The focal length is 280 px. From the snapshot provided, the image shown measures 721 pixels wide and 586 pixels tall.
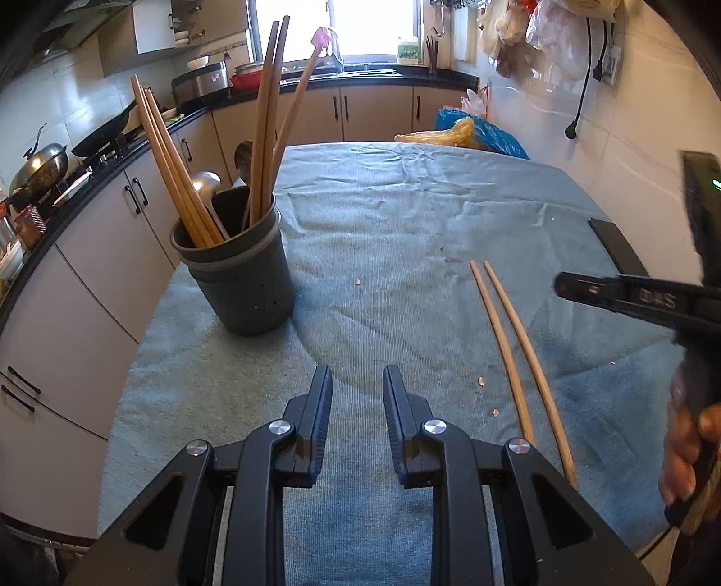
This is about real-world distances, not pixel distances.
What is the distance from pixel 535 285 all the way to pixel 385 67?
1.868 meters

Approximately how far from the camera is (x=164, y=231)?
94.3 centimetres

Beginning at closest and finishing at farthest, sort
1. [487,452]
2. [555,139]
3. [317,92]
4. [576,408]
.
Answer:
[487,452] → [576,408] → [555,139] → [317,92]

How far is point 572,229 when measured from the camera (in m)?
0.325

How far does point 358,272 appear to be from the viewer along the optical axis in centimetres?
27.0

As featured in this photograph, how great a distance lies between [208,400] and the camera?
7.30 inches

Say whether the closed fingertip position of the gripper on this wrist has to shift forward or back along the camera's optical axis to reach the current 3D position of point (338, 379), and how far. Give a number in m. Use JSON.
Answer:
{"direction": "forward", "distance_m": 0.070}

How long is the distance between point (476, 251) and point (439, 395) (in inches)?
6.89

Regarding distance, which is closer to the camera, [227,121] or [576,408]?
[576,408]

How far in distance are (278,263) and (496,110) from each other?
1.277 meters

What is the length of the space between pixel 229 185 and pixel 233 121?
1.378 ft

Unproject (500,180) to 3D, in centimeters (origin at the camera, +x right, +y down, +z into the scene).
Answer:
(25.1, -21.4, 40.7)

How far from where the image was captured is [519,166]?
18.04 inches

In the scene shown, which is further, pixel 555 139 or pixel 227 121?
pixel 227 121

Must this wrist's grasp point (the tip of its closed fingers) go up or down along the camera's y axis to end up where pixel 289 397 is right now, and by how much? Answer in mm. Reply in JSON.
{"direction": "down", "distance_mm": 36}

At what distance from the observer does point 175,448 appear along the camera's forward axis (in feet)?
0.516

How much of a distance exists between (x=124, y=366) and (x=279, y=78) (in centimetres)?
103.9

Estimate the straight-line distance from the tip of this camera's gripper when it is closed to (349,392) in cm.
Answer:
7.1

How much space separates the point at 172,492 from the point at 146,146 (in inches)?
48.26

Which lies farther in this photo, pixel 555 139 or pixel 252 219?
pixel 555 139

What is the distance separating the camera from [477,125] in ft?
2.492

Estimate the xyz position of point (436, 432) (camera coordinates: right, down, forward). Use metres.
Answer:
(0.024, 0.039, 0.074)

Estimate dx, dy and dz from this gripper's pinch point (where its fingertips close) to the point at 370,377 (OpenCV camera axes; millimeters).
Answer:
(9, 21, 71)

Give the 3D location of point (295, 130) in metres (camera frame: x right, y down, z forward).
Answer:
(-0.338, -0.932, 1.267)

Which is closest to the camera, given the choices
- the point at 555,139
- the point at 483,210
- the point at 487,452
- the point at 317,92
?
the point at 487,452

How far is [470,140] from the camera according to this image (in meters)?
0.761

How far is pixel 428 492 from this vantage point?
5.69 inches
